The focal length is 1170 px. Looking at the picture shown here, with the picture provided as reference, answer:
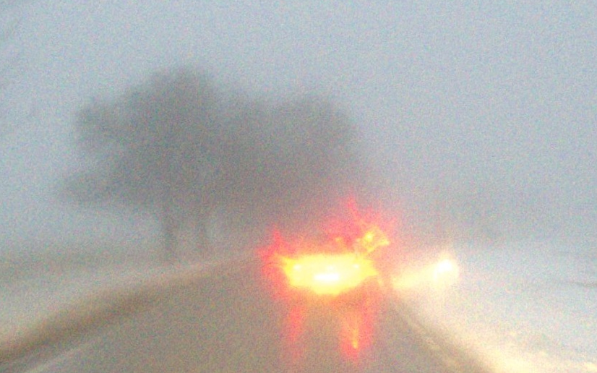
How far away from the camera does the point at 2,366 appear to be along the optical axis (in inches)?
508

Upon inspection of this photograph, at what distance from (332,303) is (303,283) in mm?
726

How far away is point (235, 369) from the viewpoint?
12.5 meters

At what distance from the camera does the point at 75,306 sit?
21.2m

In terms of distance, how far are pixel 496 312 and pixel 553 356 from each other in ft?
25.2

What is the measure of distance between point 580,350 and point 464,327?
3.32 m

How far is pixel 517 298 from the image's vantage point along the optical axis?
24.7m

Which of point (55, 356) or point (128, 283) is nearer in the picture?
point (55, 356)

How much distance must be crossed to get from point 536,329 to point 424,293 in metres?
8.27

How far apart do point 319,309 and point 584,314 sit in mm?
5836

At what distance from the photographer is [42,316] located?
18.6m

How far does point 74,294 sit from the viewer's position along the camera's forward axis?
23506 mm

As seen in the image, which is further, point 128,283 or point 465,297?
point 128,283

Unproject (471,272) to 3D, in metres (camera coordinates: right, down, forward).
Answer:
(3.57, 1.70, 23.88)

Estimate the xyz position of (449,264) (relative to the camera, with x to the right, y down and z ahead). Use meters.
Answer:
(3.10, 1.54, 23.86)

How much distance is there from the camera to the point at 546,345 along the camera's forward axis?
574 inches

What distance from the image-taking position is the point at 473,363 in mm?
13038

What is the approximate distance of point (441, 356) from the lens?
46.6 feet

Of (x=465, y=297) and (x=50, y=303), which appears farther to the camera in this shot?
(x=465, y=297)

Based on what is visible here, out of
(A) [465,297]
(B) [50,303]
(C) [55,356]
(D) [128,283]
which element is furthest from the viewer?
(D) [128,283]

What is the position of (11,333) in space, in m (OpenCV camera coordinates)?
(-3.98, 1.94, 16.30)

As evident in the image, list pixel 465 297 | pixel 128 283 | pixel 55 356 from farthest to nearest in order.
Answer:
pixel 128 283
pixel 465 297
pixel 55 356

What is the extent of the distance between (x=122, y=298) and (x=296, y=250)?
3783mm
